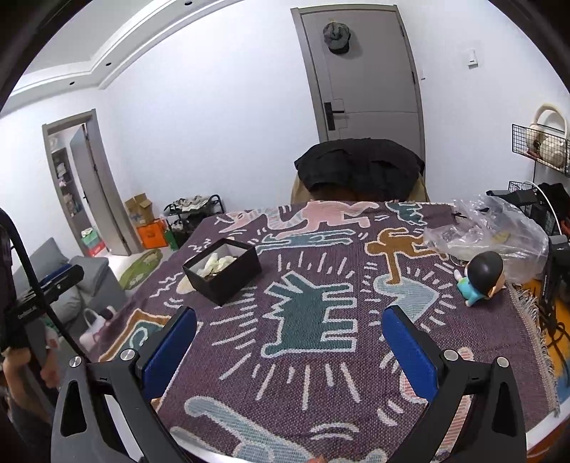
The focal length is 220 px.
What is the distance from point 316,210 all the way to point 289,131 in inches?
51.90

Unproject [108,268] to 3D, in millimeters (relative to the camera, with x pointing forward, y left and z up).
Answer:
(1216, 1331, -171)

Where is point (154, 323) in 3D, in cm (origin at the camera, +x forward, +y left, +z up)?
(34.4, 25.7, -14.9)

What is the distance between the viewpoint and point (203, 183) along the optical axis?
2.004 m

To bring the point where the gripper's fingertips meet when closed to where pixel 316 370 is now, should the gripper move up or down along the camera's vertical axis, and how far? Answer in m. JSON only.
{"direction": "down", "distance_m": 0.118}

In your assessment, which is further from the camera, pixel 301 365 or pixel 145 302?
pixel 145 302

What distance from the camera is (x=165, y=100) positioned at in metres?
1.549

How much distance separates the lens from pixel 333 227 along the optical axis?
531mm

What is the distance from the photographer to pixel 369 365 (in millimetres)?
224

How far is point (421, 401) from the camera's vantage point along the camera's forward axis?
0.532ft

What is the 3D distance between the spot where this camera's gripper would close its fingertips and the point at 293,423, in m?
0.165

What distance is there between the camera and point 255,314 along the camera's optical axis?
1.109 ft

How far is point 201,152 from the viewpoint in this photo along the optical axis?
1.830m

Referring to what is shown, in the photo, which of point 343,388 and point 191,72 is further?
point 191,72

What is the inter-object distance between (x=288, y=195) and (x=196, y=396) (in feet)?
6.044

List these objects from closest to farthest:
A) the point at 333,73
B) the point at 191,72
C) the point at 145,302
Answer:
the point at 145,302
the point at 333,73
the point at 191,72

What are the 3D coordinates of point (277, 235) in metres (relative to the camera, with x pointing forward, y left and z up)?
(0.552, 0.028, 0.025)

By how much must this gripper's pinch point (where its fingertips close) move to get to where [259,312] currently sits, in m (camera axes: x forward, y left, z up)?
(0.212, 0.047, -0.071)

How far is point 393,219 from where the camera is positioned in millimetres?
503

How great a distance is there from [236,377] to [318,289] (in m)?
0.195

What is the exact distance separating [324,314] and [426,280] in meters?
0.187

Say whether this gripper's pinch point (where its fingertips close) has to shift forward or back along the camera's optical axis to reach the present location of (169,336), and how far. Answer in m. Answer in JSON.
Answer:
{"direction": "back", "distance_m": 0.050}

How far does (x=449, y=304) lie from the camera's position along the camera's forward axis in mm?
262

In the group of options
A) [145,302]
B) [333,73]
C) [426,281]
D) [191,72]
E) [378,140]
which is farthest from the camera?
[191,72]

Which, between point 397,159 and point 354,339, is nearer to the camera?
point 354,339

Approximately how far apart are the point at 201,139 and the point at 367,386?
2133 mm

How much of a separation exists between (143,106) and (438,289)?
8.813 feet
